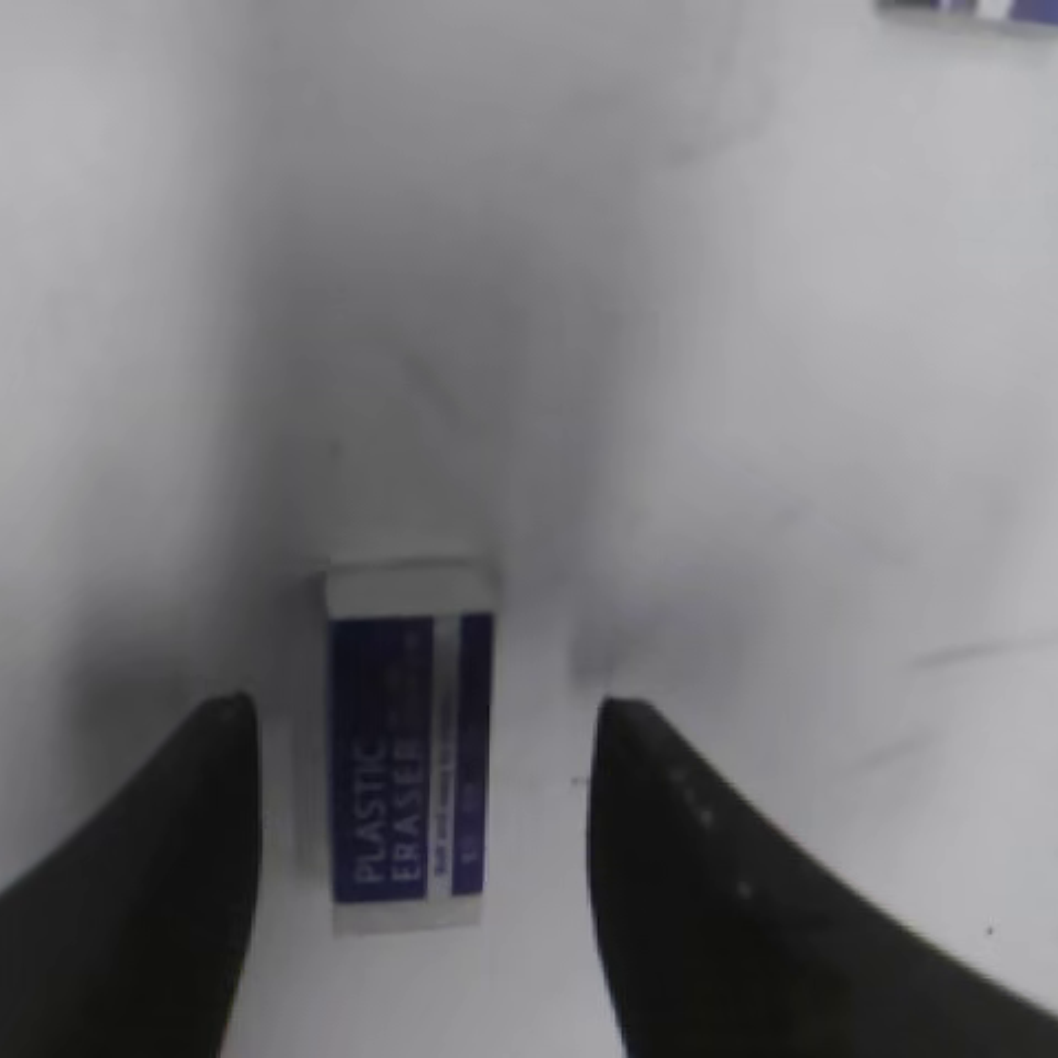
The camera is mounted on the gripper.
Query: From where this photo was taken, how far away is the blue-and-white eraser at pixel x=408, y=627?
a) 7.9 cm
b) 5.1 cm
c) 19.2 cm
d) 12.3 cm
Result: d)
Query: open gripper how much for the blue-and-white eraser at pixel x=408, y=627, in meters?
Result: 0.019 m
